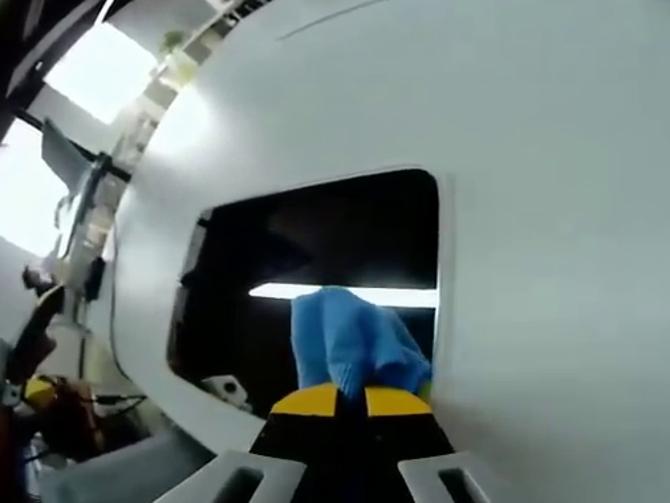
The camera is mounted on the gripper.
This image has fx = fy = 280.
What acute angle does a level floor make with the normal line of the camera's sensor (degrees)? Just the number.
53
